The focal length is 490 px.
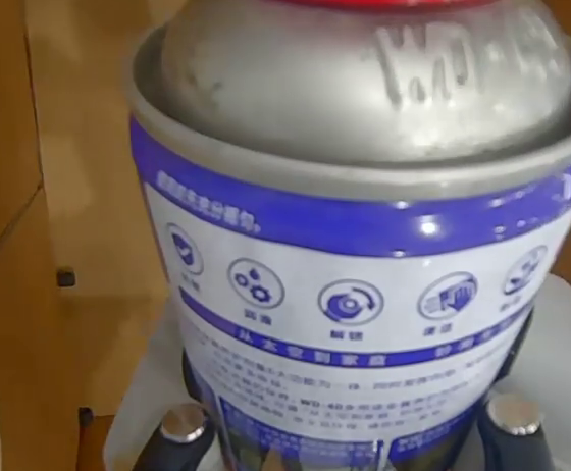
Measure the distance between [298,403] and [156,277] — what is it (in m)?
0.216

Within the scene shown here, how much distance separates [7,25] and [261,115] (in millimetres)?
177

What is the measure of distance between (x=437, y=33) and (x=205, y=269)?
41 millimetres

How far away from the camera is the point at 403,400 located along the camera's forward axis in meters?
0.072

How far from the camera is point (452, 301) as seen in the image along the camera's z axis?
6.2 centimetres

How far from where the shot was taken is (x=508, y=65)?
0.060 meters

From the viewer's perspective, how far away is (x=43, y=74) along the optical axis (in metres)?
0.232

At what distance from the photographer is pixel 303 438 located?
79mm

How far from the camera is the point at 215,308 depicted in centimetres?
7.0

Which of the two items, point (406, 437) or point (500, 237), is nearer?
point (500, 237)

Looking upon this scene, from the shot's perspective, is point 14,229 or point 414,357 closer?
point 414,357

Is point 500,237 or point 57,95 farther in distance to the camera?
point 57,95

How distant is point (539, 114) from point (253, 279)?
0.042m

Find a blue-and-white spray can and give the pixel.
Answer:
[363,273]

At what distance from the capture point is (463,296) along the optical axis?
6.2cm

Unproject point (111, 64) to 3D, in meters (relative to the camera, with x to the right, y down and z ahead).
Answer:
(-0.080, -0.077, 0.238)

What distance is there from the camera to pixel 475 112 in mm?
57

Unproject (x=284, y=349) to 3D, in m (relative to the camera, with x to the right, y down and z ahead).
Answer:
(-0.001, 0.016, 0.068)
